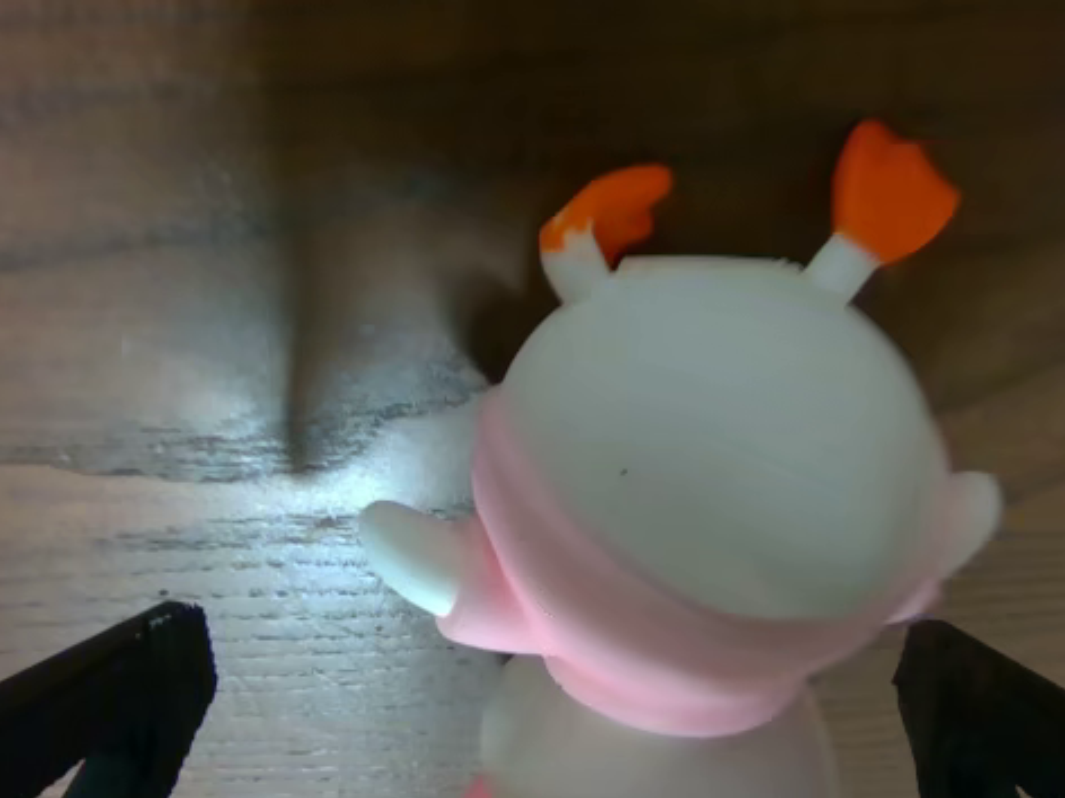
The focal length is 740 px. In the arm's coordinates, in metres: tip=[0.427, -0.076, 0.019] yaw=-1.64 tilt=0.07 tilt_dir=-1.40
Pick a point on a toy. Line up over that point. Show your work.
Toy: pixel (727, 517)
Going straight down, the gripper lands at: (546, 671)
Offset right in the image ≈ 0.018 m
Offset up in the image ≈ 0.027 m
Image right, in the arm's axes = (cos(yaw), sin(yaw)) = (cos(-1.64), sin(-1.64)) = (-0.069, -0.998)
Image up, in the arm's axes = (-sin(yaw), cos(yaw)) = (0.998, -0.069)
Move = offset right · image right + offset up · image up = 0.018 · (-0.069, -0.998) + 0.027 · (0.998, -0.069) = (0.026, -0.020) m
New position = tip + move = (0.427, -0.076) + (0.026, -0.020) = (0.453, -0.096) m
Length of the move = √(0.026² + (-0.020)²) = 0.033 m
Lined up before the move (within 0.02 m)? 0.033 ≥ 0.02, so no
